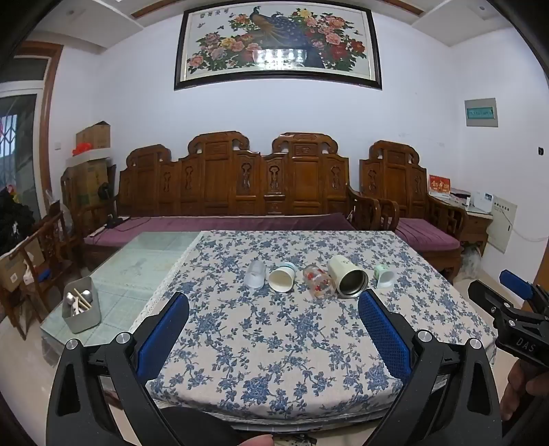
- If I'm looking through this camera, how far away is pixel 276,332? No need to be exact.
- 0.4 m
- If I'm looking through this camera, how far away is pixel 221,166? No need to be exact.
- 1.6 m
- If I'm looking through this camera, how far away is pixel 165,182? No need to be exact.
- 1.6 m
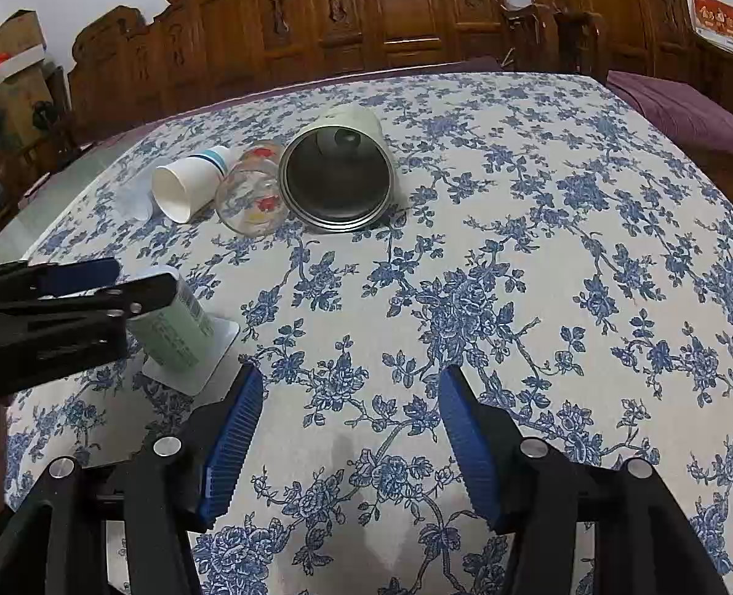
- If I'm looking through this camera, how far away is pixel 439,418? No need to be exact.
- 0.2 m
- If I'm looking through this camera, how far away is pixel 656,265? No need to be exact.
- 0.2 m
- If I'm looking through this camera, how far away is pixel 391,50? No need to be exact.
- 1.1 m
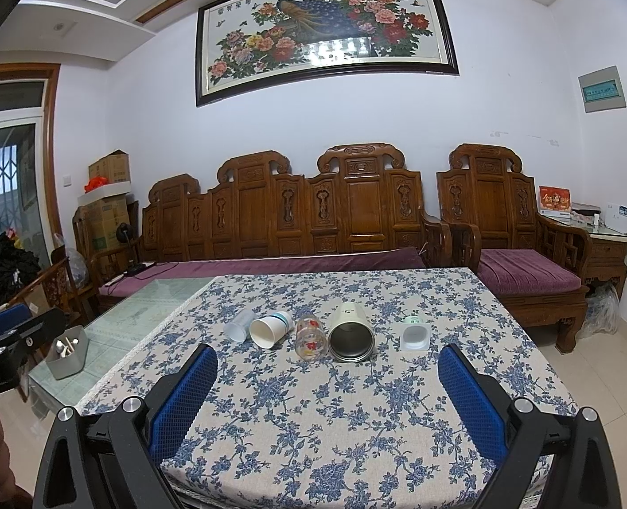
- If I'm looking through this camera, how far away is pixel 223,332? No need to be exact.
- 0.7 m
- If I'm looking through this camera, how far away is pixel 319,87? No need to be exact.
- 1.5 m
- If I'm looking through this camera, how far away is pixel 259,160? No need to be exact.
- 1.7 m
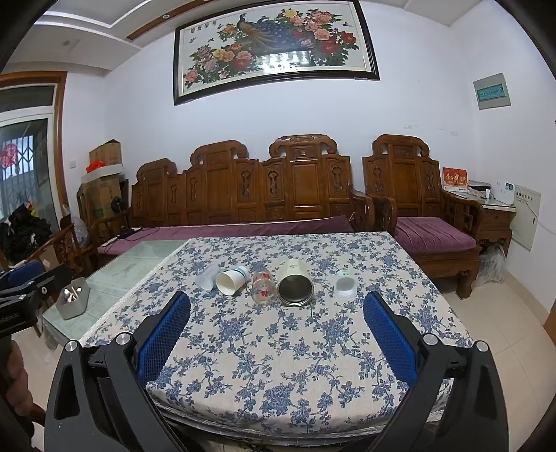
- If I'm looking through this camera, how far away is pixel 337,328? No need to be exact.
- 0.4 m
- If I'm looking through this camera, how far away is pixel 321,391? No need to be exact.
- 0.3 m
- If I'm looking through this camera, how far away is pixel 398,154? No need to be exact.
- 1.4 m
